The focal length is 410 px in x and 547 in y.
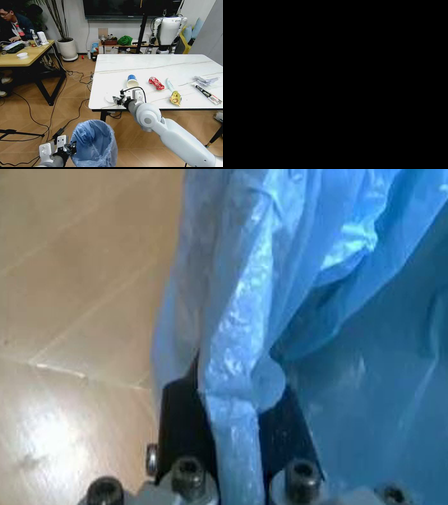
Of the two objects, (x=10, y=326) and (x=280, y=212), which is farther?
(x=10, y=326)

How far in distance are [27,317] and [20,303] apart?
0.078 ft

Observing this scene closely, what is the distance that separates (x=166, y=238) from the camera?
85.8 cm

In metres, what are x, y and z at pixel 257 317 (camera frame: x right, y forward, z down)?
(0.008, 0.107, -0.004)

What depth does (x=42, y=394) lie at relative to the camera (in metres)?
0.722

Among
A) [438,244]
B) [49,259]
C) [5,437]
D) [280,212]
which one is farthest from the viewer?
[49,259]

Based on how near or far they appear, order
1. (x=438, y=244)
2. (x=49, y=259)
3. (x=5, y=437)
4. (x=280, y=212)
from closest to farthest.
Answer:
1. (x=280, y=212)
2. (x=438, y=244)
3. (x=5, y=437)
4. (x=49, y=259)

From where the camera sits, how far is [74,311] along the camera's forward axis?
30.44 inches

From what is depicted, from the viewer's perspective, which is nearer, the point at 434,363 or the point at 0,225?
the point at 434,363

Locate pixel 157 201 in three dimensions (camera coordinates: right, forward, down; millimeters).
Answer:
(-140, 875, -213)

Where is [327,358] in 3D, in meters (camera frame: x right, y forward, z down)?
(0.057, 0.234, 0.009)

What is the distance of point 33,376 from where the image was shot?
2.379 ft

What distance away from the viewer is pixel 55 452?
70.7 cm

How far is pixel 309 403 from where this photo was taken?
0.778 feet

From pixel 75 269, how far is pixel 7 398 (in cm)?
22.3

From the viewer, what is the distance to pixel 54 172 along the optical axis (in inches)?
32.49

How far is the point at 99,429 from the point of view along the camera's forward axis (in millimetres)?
737

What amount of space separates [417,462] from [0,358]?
0.703 meters

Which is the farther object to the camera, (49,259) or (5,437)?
(49,259)

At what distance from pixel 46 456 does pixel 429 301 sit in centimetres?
65.6

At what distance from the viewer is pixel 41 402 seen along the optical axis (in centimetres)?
71.9

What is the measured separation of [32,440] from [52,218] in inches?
12.95

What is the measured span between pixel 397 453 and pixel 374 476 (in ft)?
0.050
